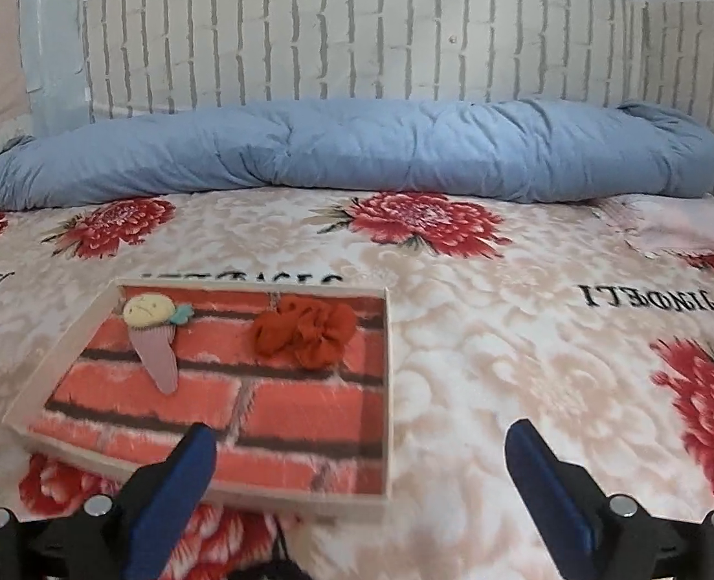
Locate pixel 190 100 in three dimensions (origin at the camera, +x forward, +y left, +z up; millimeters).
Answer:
(1061, 512, 592)

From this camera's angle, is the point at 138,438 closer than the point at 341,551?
No

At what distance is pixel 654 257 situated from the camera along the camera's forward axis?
22.26 inches

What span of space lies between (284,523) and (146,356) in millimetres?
205

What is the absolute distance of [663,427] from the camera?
0.890 ft

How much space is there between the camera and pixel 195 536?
0.21 metres

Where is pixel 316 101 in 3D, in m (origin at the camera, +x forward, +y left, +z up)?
(0.887, 0.097, 0.457)

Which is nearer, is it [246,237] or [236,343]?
[236,343]

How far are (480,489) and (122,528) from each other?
24.5cm

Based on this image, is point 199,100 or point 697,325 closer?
point 697,325

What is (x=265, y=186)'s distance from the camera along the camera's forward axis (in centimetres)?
78.5

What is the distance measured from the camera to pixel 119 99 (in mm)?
1039

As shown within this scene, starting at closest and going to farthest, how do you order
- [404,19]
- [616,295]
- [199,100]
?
[616,295], [404,19], [199,100]

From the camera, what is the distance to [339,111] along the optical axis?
32.23 inches

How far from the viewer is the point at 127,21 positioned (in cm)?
89.6

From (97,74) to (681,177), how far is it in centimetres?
166.7

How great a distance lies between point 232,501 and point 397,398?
15.9 centimetres

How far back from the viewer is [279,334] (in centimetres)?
35.1

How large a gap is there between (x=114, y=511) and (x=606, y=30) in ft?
4.72

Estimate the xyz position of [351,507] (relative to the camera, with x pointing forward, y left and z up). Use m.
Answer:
(0.218, 0.004, -0.133)

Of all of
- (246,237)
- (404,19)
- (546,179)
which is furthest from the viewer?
(404,19)

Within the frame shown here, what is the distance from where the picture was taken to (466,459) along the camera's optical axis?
266 millimetres

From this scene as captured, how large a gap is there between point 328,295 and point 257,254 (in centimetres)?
16.7
